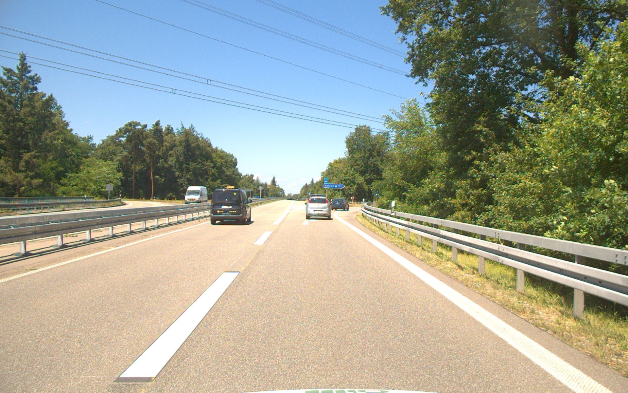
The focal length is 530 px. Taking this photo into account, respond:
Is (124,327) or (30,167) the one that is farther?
(30,167)

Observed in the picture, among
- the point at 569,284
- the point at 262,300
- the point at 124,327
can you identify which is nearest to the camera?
the point at 124,327

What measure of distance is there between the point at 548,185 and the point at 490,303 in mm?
4026

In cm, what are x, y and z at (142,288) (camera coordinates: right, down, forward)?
(-294, 150, 877)

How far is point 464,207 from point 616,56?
37.0 feet

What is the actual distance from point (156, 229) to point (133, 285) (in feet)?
47.9

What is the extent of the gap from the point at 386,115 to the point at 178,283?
1055 inches

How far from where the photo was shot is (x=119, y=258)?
12859 mm

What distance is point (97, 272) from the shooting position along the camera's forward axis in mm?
10343

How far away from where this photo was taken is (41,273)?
1011cm

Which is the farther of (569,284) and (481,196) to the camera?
(481,196)

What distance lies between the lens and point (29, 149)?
65532 mm

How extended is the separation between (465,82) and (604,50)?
574 inches

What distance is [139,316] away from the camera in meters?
6.73

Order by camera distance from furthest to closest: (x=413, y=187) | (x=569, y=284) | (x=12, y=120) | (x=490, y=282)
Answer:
1. (x=12, y=120)
2. (x=413, y=187)
3. (x=490, y=282)
4. (x=569, y=284)

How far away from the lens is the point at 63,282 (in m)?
9.20

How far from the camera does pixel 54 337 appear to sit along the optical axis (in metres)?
5.72

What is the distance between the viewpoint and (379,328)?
20.3ft

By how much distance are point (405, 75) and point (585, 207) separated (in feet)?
55.7

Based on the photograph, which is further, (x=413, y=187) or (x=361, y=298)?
(x=413, y=187)

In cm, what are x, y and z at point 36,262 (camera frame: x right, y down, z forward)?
(-632, 147, 1180)

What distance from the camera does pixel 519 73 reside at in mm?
22579

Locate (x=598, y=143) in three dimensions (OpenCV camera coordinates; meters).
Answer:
(4.65, -0.79, 8.80)
